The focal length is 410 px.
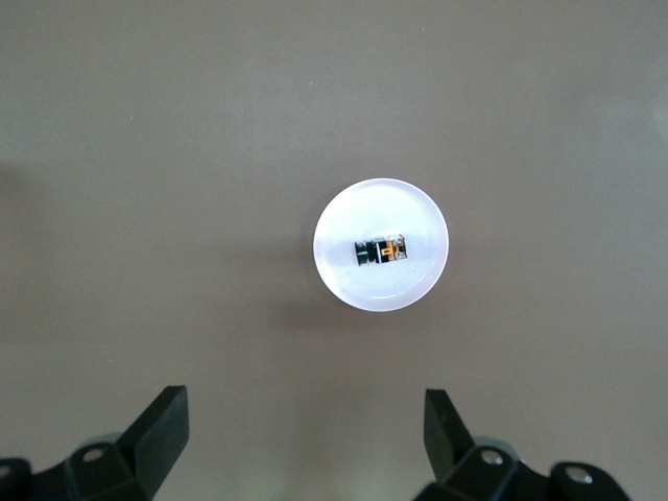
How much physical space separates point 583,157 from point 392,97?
0.910ft

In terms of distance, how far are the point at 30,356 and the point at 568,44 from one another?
0.87 m

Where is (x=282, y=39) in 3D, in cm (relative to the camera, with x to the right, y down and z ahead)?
(-7.0, -27.4, 51.6)

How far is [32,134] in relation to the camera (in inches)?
20.90

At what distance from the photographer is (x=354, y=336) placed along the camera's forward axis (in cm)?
59.5

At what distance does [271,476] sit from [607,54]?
777 mm

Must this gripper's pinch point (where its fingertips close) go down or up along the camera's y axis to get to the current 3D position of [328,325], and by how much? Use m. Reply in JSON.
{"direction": "down", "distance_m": 0.047}

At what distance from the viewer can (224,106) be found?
53.0cm

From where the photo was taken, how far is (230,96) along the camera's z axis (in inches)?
20.78

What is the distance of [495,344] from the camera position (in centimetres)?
60.2

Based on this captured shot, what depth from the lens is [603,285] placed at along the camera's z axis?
1.929ft

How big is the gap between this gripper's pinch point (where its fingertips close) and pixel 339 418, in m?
0.49

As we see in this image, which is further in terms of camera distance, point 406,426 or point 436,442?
point 406,426

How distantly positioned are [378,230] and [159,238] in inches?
12.01

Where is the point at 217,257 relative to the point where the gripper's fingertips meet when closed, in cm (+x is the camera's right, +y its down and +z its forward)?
(-15.7, -5.3, 40.4)

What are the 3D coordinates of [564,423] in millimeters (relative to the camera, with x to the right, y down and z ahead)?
(357, 269, 628)

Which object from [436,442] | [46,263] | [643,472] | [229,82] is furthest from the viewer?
[643,472]

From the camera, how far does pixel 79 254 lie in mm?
562

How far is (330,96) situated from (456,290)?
323 mm

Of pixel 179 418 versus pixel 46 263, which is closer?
pixel 179 418

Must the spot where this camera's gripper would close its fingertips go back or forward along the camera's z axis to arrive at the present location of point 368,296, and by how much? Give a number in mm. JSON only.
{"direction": "forward", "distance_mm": 414}

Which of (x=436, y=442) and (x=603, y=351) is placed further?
(x=603, y=351)

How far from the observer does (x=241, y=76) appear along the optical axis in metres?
0.52

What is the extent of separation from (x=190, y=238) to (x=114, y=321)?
17.0 cm

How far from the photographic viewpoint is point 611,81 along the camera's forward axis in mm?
535

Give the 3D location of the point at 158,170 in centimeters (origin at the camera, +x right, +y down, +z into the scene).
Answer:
(-24.1, -11.0, 54.4)

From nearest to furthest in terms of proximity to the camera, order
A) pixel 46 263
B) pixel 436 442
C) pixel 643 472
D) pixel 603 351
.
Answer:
pixel 436 442 < pixel 46 263 < pixel 603 351 < pixel 643 472
